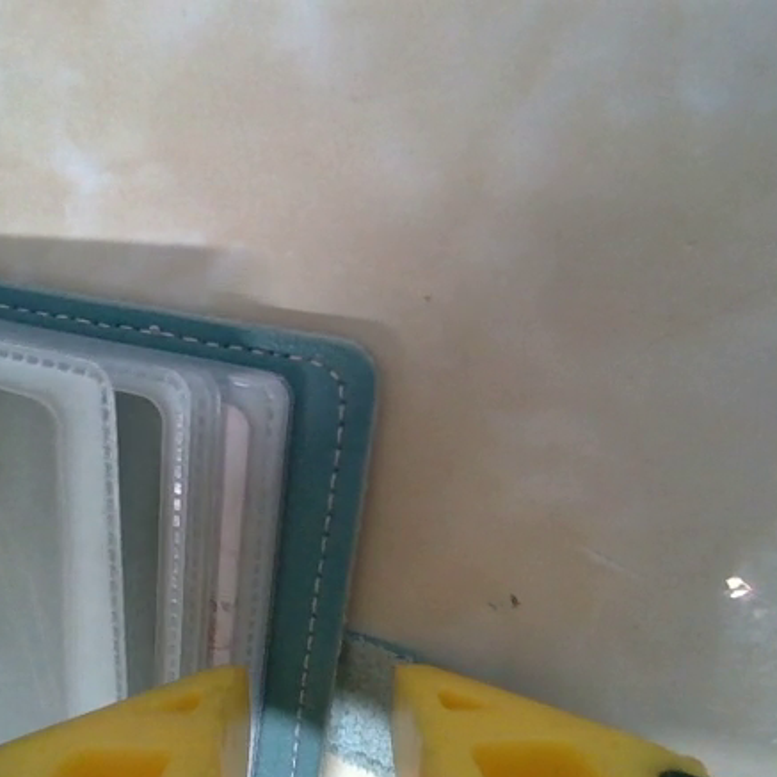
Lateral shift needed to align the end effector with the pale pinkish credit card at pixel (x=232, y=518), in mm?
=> left: 11 millimetres
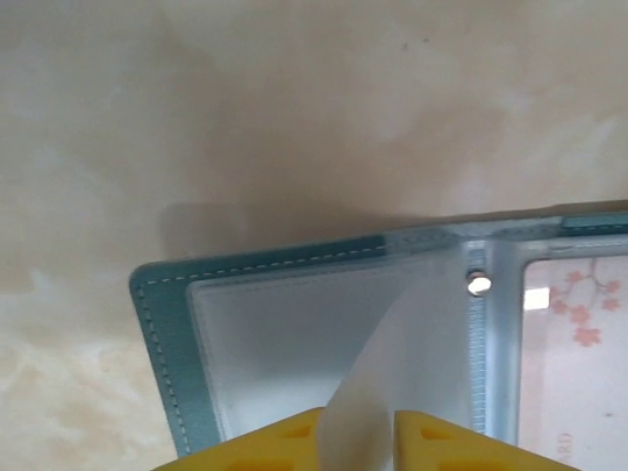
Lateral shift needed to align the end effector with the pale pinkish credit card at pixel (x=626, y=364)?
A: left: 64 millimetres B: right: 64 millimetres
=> B
